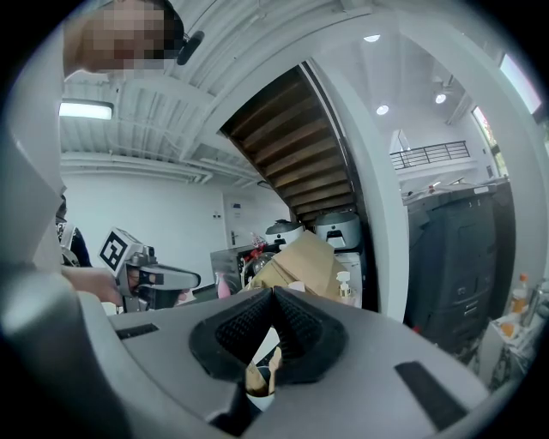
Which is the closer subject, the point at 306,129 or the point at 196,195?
the point at 306,129

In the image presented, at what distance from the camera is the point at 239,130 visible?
150.6 centimetres

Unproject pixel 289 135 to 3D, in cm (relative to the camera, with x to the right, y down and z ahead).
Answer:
(19.3, -115.4, 152.3)

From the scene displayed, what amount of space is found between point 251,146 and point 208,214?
1.67 m

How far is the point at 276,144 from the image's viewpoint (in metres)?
1.65

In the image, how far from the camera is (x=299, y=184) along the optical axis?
222.3 cm

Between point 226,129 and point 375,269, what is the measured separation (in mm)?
2704

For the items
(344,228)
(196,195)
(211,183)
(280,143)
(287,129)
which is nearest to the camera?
(344,228)

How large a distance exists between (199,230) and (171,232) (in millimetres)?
530

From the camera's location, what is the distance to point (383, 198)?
491 mm

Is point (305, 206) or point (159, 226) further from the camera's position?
point (305, 206)

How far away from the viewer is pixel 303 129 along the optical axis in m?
1.41

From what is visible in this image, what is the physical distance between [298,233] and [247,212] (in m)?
2.05

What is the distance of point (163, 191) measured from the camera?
75.15 inches

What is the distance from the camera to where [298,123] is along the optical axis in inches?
53.59

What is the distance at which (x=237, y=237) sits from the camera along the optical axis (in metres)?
3.04

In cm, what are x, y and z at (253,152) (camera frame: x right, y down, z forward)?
(-32.8, -106.9, 182.7)
